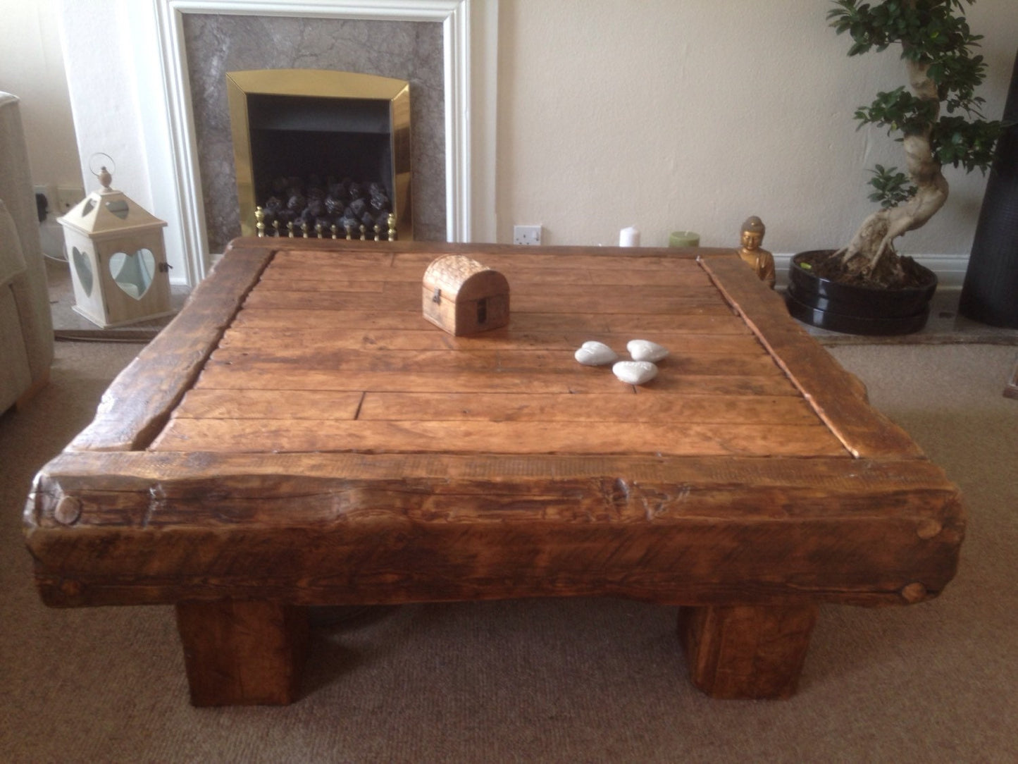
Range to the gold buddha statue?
3.10 meters
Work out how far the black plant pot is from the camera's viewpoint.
3.06 meters
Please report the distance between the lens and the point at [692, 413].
1.99 meters
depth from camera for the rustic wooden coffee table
1.87 meters
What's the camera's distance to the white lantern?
2.91 meters
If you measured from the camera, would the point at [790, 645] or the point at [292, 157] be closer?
the point at [790, 645]
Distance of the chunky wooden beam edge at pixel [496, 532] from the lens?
1.84 meters
